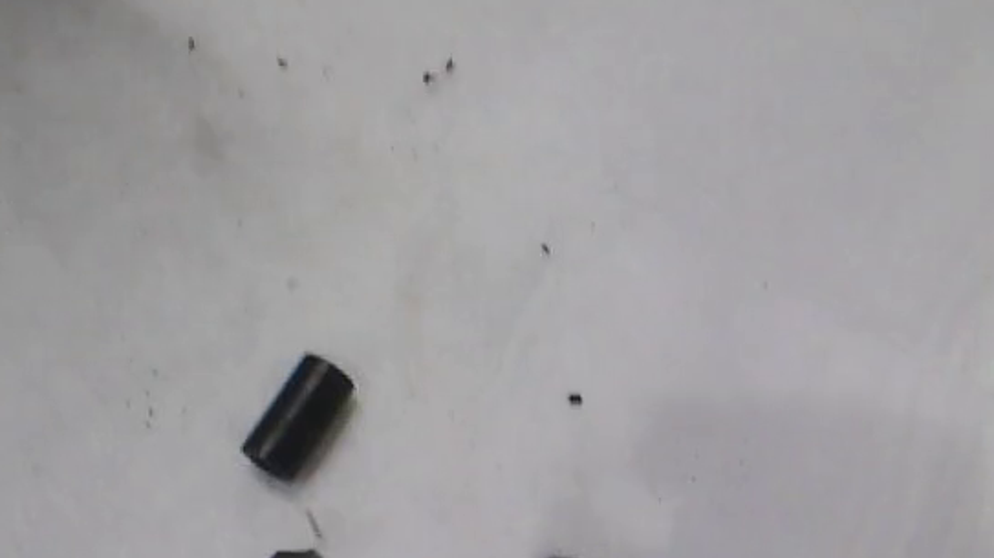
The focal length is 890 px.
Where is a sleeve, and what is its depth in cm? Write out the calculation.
Position in the image: (297, 416)
Opposite edges: (265, 471), (338, 365)
Size in the image = sqrt((338 - 265)^2 + (471 - 365)^2) = 129 px
Physical size: about 3.7 cm
Distance from the camera = focal length * physical size / size in the image = 890 * 3.7 / 129 = 25.5 cm
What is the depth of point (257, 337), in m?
0.273
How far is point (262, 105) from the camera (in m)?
0.294
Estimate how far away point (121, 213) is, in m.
0.281
